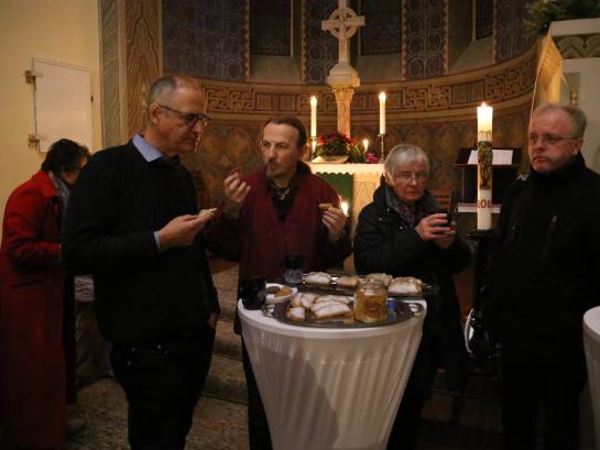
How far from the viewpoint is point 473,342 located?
2.31 metres

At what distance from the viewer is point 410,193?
2.08m

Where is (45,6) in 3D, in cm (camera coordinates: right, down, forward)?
(-227, -196, 457)

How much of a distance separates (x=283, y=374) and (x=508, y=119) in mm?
5869

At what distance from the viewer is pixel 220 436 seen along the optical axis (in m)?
2.82

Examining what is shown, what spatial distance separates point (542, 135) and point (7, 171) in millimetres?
4198

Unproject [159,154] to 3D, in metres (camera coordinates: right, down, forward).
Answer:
(-0.47, -0.23, 1.69)

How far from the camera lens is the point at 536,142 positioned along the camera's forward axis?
74.5 inches

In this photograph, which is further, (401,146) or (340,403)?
(401,146)

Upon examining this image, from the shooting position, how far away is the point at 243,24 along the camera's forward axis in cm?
793

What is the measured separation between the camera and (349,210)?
4.86 m

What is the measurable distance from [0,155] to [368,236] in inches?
141

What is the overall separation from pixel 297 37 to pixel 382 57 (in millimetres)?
1423

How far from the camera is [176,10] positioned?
22.9ft

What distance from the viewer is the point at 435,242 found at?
2028 mm

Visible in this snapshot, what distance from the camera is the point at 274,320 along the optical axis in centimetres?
156

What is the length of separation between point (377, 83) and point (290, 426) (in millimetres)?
6852

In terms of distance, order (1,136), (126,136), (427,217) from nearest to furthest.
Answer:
(427,217) < (1,136) < (126,136)

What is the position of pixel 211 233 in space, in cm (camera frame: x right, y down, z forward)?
(-36, 4, 210)

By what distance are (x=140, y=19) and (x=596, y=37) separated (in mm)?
5278

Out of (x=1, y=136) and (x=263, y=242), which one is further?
(x=1, y=136)

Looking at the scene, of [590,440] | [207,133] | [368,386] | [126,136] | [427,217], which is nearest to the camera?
[368,386]

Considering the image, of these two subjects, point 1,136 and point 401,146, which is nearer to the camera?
point 401,146
